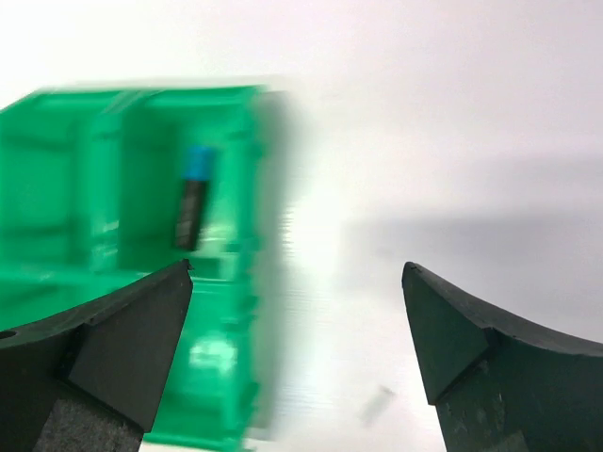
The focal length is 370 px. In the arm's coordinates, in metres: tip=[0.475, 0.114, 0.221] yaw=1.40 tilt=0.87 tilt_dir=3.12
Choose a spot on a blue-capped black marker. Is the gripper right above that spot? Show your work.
Blue-capped black marker: at (200, 155)
Spot straight below the gripper: (344, 240)
Gap right in the picture ≈ -0.137 m
Gap up in the picture ≈ 0.081 m
Picture right, in the arm's axes = (cos(yaw), sin(yaw)) = (cos(1.40), sin(1.40)) = (0.170, 0.985)
Picture up, in the arm's axes = (-sin(yaw), cos(yaw)) = (-0.985, 0.170)
Move = gap right × picture right + gap up × picture up = -0.137 × (0.170, 0.985) + 0.081 × (-0.985, 0.170) = (-0.103, -0.121) m
Target = tip + move = (0.475, 0.114) + (-0.103, -0.121) = (0.372, -0.007) m
Distance to move = √((-0.103)² + (-0.121)²) = 0.159 m
Lined up (within 0.02 m)? 0.159 ≥ 0.02, so no
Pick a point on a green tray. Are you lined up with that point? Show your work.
Green tray: at (101, 179)
Spot straight below the gripper: (344, 240)
Gap right in the picture ≈ -0.192 m
Gap up in the picture ≈ 0.053 m
Picture right, in the arm's axes = (cos(yaw), sin(yaw)) = (cos(1.40), sin(1.40)) = (0.170, 0.985)
Picture up, in the arm's axes = (-sin(yaw), cos(yaw)) = (-0.985, 0.170)
Move = gap right × picture right + gap up × picture up = -0.192 × (0.170, 0.985) + 0.053 × (-0.985, 0.170) = (-0.085, -0.180) m
Target = tip + move = (0.475, 0.114) + (-0.085, -0.180) = (0.390, -0.066) m
Distance to move = √((-0.085)² + (-0.180)²) = 0.199 m
Lined up (within 0.02 m)? 0.199 ≥ 0.02, so no
